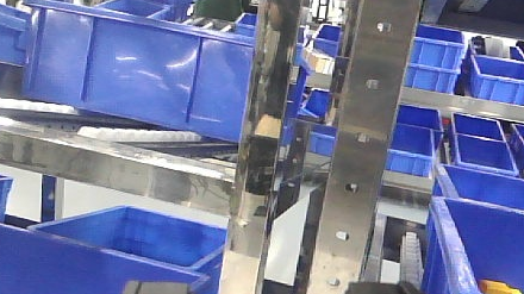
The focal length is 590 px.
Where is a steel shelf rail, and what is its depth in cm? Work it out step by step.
Position in the image: (189, 182)
Endpoints: (52, 176), (62, 133)
Apparent size = √((62 - 52)² + (176 - 133)²) = 44 px
Actual size ≈ 4.5 cm
Distance = focal length × actual size / apparent size = 590 × 4.5 / 44 = 60.3 cm
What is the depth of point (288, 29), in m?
0.512
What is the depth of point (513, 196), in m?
1.225
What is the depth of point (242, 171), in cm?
55.0
